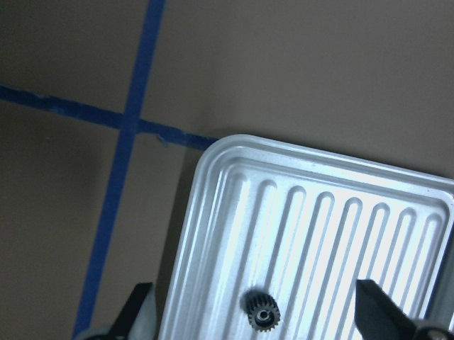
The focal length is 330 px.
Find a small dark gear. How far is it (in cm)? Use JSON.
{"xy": [264, 314], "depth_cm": 22.5}
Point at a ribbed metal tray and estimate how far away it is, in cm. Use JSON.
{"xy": [289, 221], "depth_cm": 22.3}
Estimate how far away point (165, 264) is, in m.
0.22
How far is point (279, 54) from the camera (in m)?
0.21
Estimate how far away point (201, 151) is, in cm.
21.3
